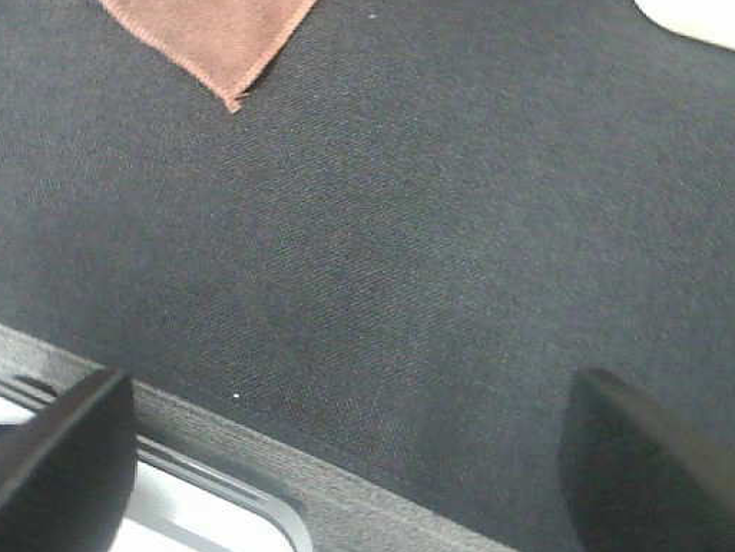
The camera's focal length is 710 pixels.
Input: Tell which is farther away: the point at (593,49) or the point at (721,508).
Output: the point at (593,49)
Input: Camera distance of the point at (671,453)? Give it in centimeters. No need to be exact.
Output: approx. 9 centimeters
Input: I need to know: is the point at (606,468) over 6.5 centimeters from the camera?
Output: yes
Input: I need the actual distance from the point at (593,49) to the point at (721,508), not the on-screen one. Give it in centimeters. No need to be exact.
Output: approx. 30 centimeters
Input: For this image, determine the depth of the point at (325,69). Give it in centimeters. No need to be exact.
Output: approx. 34 centimeters
Input: Estimate the distance from the camera to the point at (95,482). Give it in centimeters. No need to be exact.
Output: approx. 10 centimeters
